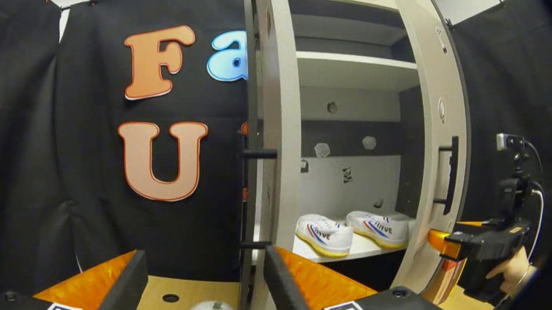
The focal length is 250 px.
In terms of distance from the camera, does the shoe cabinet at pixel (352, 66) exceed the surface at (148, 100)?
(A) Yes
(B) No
B
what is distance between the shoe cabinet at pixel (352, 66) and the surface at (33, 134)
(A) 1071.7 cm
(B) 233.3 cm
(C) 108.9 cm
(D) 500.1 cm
C
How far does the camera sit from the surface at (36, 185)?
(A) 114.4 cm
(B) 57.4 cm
B
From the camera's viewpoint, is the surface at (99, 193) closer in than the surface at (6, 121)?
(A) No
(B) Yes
A
